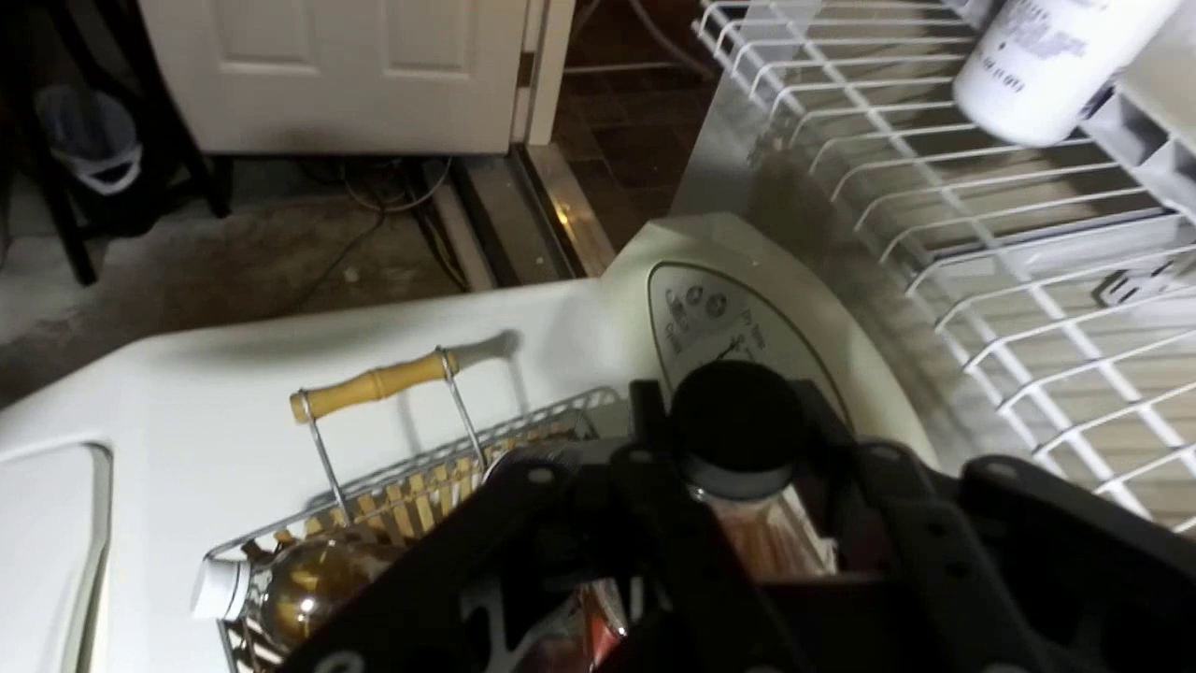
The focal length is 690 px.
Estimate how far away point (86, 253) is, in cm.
180.5
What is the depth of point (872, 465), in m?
0.123
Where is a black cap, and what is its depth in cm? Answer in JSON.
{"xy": [736, 417], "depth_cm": 14.2}
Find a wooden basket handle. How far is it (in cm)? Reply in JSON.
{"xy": [371, 386], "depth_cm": 42.3}
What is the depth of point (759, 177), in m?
0.914
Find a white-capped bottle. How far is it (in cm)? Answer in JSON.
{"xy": [1057, 45], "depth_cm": 39.2}
